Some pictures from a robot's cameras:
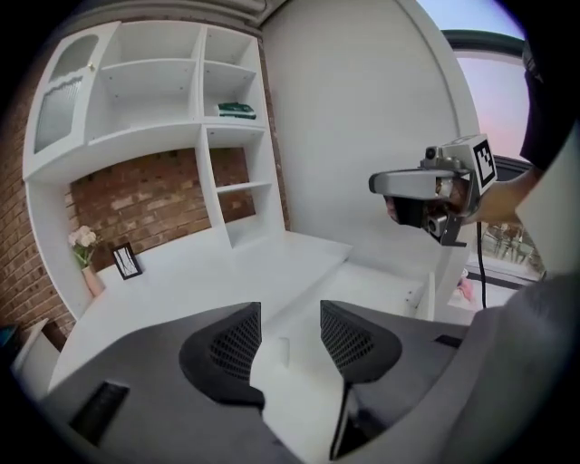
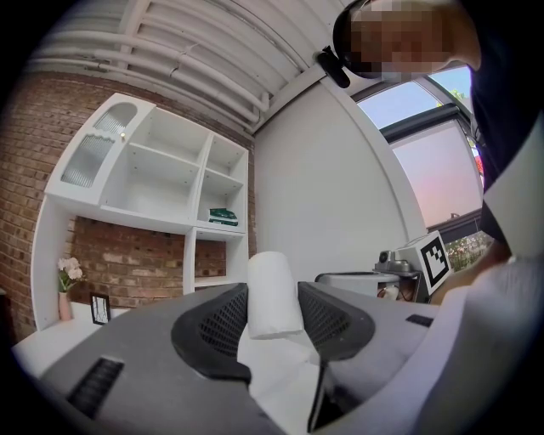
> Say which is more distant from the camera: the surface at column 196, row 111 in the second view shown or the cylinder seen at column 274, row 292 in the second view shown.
Of the surface at column 196, row 111 in the second view shown and the cylinder seen at column 274, row 292 in the second view shown, the one with the larger depth is the surface at column 196, row 111 in the second view shown.
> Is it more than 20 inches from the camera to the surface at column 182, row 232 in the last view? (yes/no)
yes
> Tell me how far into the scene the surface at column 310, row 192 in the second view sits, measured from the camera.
The distance between the lens and the surface at column 310, row 192 in the second view is 34.2 inches.
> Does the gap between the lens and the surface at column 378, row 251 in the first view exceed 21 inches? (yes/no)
yes
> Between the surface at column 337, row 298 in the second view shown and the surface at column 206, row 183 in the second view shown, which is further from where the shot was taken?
Out of the surface at column 206, row 183 in the second view shown and the surface at column 337, row 298 in the second view shown, the one further from the camera is the surface at column 206, row 183 in the second view shown.
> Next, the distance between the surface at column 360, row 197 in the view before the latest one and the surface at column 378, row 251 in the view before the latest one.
Measured point to point, the surface at column 360, row 197 in the view before the latest one and the surface at column 378, row 251 in the view before the latest one are 12.8 inches apart.
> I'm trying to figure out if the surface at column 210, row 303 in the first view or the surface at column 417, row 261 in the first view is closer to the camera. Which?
Weighing the surface at column 210, row 303 in the first view against the surface at column 417, row 261 in the first view for camera distance, the nearer is the surface at column 210, row 303 in the first view.
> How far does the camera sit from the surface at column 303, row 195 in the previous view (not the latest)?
Measured from the camera, the surface at column 303, row 195 in the previous view (not the latest) is 37.6 inches away.
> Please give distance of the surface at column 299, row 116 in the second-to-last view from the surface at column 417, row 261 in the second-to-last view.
The segment joining the surface at column 299, row 116 in the second-to-last view and the surface at column 417, row 261 in the second-to-last view has a length of 43.9 inches.
